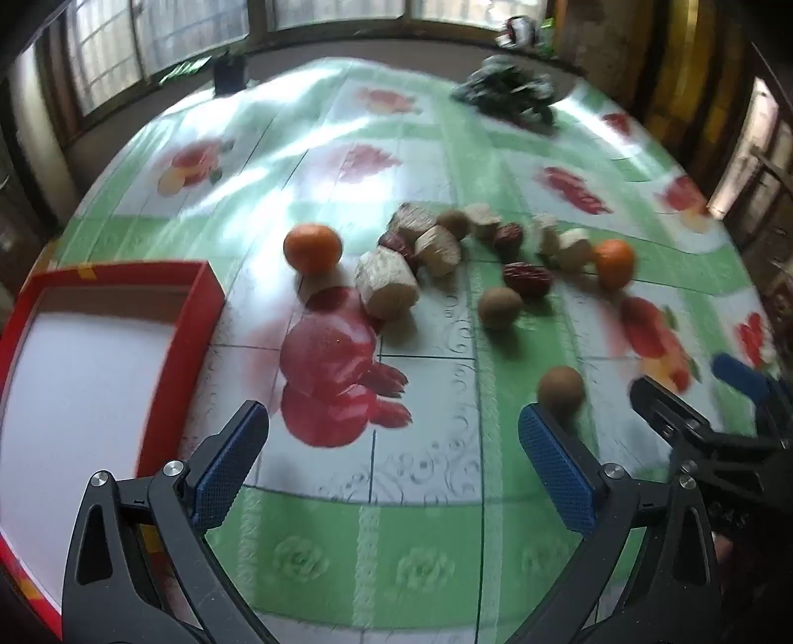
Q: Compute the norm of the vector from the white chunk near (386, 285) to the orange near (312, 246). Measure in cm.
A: 5.0 centimeters.
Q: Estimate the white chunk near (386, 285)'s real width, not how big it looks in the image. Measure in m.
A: 0.027 meters.
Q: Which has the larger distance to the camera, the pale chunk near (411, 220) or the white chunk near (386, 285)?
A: The pale chunk.
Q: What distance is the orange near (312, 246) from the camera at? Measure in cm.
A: 15.8 centimeters.
